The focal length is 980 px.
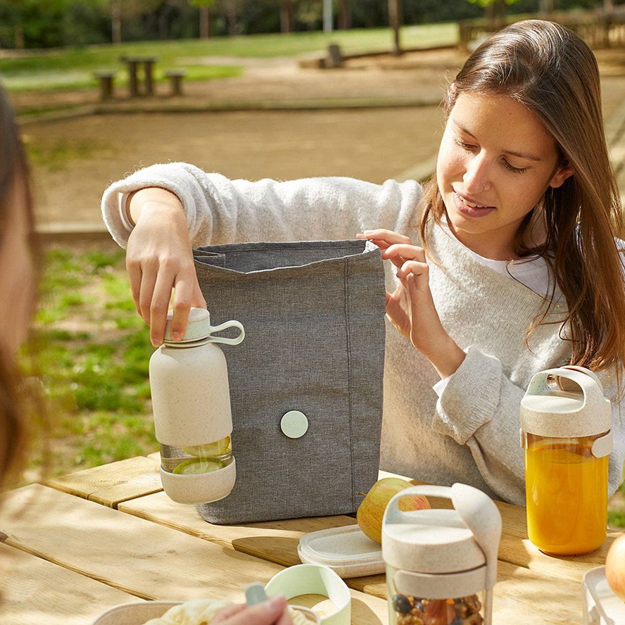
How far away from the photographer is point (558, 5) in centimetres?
4337

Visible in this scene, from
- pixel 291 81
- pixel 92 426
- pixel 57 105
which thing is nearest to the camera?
pixel 92 426

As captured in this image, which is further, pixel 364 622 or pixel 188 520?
pixel 188 520

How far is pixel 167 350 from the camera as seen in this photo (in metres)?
1.43

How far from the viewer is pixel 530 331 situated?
1.96m

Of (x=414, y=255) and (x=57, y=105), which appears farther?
(x=57, y=105)

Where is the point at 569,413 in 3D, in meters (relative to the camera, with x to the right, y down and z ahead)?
(0.37, 0.15, 1.42)

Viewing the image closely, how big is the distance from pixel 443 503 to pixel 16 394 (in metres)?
0.91

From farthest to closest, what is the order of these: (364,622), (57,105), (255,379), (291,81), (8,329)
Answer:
1. (291,81)
2. (57,105)
3. (255,379)
4. (364,622)
5. (8,329)

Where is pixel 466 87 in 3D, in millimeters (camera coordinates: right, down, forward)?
(300, -436, 1899)

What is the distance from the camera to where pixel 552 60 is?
6.02ft

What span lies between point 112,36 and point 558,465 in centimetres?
4415

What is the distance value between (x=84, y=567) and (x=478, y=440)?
771mm

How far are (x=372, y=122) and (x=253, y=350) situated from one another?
1285 cm

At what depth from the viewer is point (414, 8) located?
43771 millimetres

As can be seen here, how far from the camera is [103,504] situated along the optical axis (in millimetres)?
1787

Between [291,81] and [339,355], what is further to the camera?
[291,81]

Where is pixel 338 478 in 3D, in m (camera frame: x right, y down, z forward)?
(0.05, 0.29, 1.73)

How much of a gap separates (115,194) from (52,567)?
70 cm

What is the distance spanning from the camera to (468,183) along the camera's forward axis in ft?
6.07

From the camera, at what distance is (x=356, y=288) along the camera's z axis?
1695mm

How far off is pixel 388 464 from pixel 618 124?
10387mm

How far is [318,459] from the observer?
1729 millimetres
